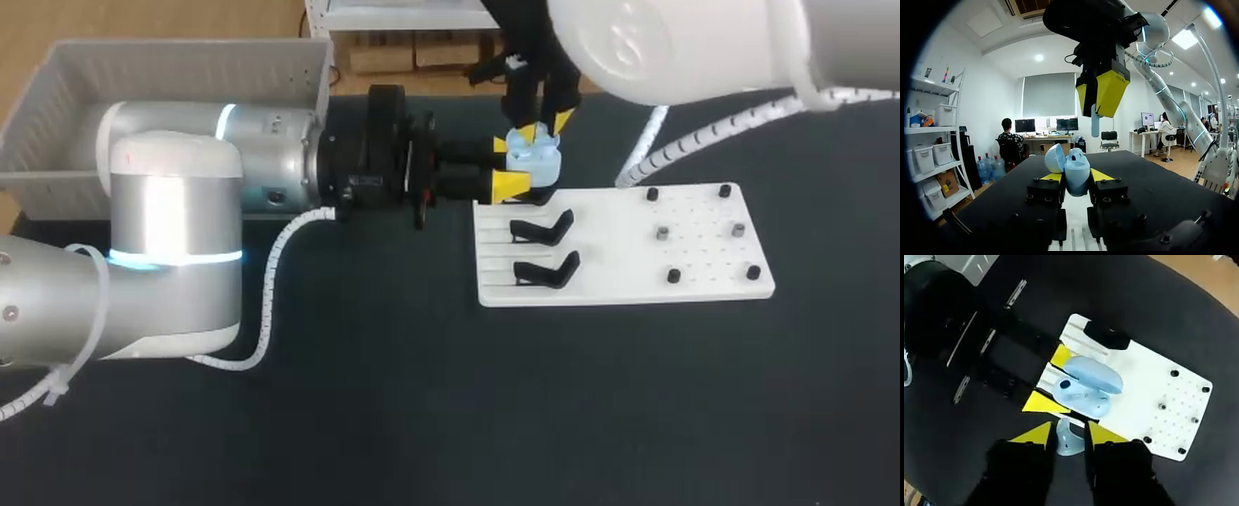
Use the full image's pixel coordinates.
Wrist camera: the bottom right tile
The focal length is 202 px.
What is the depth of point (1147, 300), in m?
0.342
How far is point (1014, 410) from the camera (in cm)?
29.5
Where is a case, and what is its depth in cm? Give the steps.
Pixel: (1089, 379)
Opposite edges: (1076, 411), (1100, 362)
Apparent span = sqrt((1100 - 1076)^2 + (411 - 362)^2) = 55 px
True span ≈ 4.2 cm
Distance from the camera = focal length * true span / apparent span = 202 * 4.2 / 55 = 15.4 cm
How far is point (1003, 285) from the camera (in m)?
0.327
